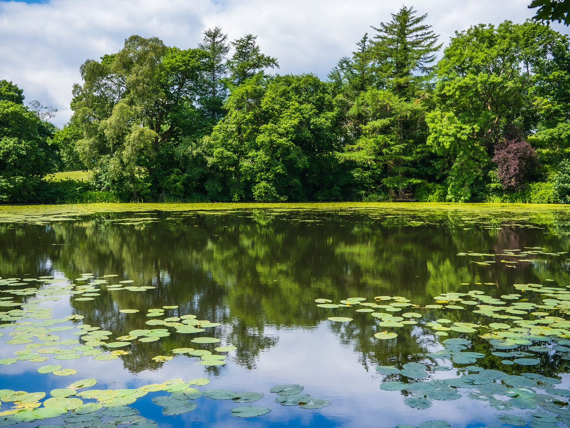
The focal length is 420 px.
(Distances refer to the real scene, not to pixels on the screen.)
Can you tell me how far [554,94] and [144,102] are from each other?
25689 mm

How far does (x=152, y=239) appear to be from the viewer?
406 inches

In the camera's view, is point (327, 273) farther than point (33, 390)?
Yes

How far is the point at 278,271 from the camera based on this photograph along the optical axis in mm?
6785

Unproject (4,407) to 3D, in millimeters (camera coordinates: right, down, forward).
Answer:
(-1719, 1182, 2592)

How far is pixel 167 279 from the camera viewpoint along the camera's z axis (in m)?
6.17

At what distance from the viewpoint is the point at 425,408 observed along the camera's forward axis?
2.61 metres

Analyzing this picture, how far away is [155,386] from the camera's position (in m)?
2.84

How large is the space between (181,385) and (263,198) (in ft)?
85.4

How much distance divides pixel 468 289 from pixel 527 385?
2.82 metres

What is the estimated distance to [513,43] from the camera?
90.4 ft

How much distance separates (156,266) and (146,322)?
3033mm

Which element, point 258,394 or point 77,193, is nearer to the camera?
point 258,394

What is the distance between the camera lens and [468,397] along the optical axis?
8.97 ft

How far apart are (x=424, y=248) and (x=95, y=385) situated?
7.43 m

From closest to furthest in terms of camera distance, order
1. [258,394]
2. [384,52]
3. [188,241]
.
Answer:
[258,394], [188,241], [384,52]

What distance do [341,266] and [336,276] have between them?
746 millimetres

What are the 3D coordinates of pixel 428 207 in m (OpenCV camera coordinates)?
(7.90, -0.37, 23.51)

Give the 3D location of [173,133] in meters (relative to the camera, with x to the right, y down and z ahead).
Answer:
(-8.37, -6.08, 31.89)

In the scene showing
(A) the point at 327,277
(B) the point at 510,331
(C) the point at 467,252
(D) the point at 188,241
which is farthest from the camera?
(D) the point at 188,241

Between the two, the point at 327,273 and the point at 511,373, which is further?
the point at 327,273

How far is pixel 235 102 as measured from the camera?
1113 inches

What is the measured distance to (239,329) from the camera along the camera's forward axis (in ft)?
13.3
